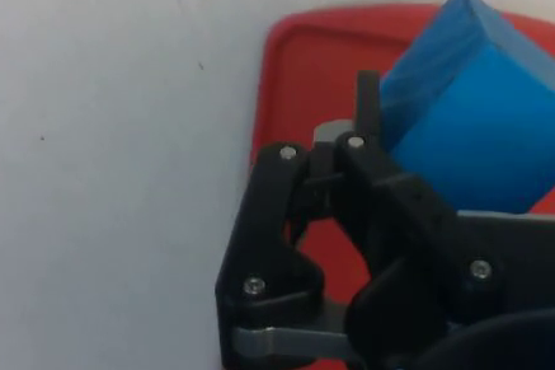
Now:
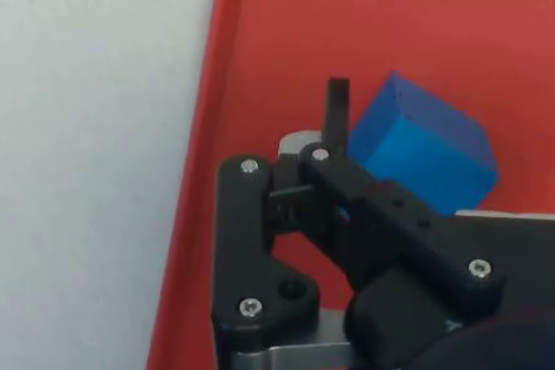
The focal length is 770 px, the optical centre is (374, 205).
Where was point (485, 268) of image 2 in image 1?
moved
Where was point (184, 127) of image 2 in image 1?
[228, 226]
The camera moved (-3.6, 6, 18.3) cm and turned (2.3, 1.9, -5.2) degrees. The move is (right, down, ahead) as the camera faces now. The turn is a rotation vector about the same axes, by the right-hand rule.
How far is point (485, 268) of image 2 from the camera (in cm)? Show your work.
Same point in image 1: it moved, so can't triangulate
Depth by eye ~ 13.5 cm
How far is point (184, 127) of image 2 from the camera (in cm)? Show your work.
Same point in image 1: (228, 226)
Lens distortion: small
Without the rotation = (228, 226) rotated by (-2.3, -1.9, 5.2) degrees = (198, 243)
Shift in y = 243 - 127 = 116 px
Pixels from centre = 243 - 205 = 38 px
Depth = (focal length * move down - pixels from centre * move ahead) / shift = (770 * 6 - 38 * 18.3) / 116 = (4620 - 695.4) / 116 = 3924.6 / 116 = 33.8 cm
